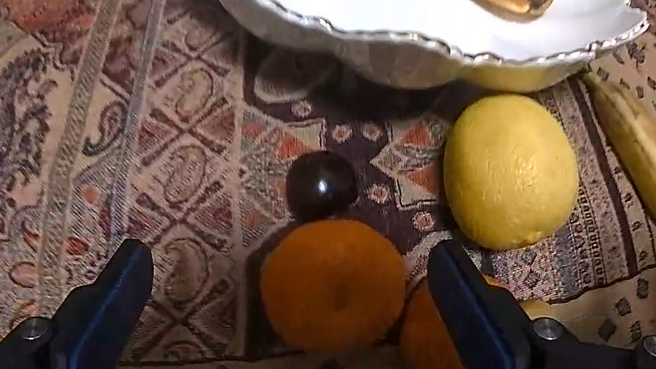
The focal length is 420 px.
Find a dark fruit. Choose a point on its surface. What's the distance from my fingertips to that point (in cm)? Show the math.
Where the fingertips would meet: at (288, 242), depth ≈ 13.1 cm
Dark fruit: at (323, 185), depth ≈ 15.4 cm
Forward = object depth - fingertip depth = 15.4 - 13.1 = 2.3 cm
Right of the fingertips ≈ 1.3 cm
Down from the fingertips ≈ -1.5 cm
Total distance = sqrt(forward^2 + right^2 + down^2) = sqrt(2.3^2 + 1.3^2 + (-1.5)^2) = 3.0 cm
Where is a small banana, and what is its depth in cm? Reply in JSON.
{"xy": [633, 133], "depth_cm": 16.2}
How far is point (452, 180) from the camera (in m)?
0.148
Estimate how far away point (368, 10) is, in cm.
21.5
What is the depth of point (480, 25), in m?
0.211
